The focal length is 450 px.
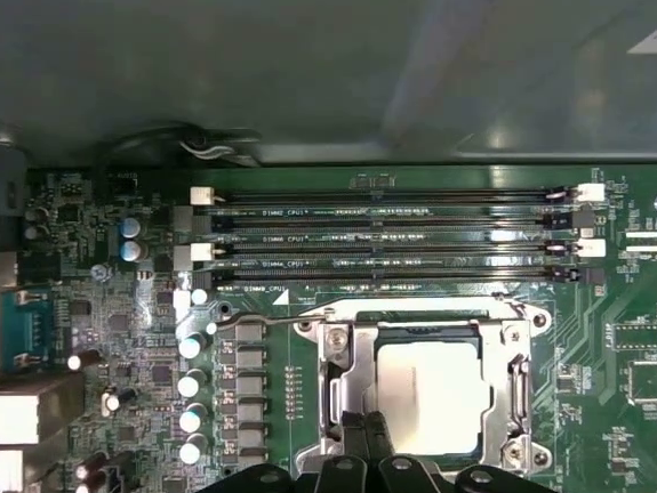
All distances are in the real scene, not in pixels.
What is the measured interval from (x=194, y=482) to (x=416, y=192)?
14.7 centimetres

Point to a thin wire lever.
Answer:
(250,317)

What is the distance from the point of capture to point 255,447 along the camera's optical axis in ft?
0.576

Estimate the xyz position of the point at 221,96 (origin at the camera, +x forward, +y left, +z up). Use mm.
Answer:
(114, 27, 38)

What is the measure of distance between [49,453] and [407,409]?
5.37 inches

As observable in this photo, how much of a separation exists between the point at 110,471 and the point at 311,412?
0.079 m

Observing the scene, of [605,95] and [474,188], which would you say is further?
[474,188]

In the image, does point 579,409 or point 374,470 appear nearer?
point 374,470

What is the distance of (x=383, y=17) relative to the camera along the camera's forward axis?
0.244 feet

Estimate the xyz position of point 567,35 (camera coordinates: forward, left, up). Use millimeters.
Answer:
(77, -41, 37)

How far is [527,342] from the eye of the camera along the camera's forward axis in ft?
0.574

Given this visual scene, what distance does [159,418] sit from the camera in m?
0.181

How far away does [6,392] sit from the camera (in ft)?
0.511

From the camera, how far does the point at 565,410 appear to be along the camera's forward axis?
0.180m

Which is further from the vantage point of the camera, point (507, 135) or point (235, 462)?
point (235, 462)

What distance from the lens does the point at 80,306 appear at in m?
0.180

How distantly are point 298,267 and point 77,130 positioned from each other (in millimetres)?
89

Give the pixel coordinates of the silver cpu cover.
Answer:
[342, 363]

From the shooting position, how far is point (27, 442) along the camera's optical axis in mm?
153
